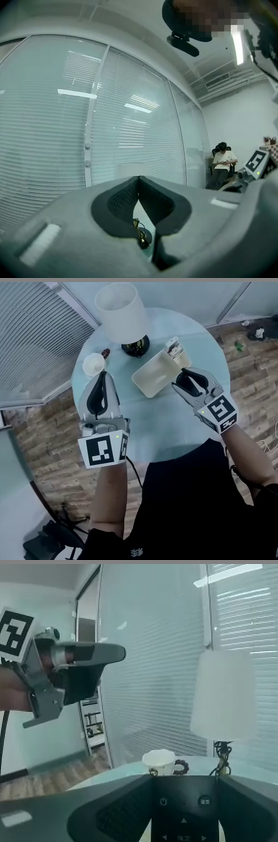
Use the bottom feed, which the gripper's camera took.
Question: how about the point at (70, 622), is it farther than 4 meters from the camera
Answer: nope

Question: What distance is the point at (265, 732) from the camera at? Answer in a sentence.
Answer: That's 0.376 meters.

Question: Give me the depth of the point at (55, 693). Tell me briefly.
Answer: About 0.217 meters from the camera.

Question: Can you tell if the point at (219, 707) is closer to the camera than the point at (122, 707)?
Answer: yep

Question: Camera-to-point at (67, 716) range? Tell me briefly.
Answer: Approximately 2.111 meters.

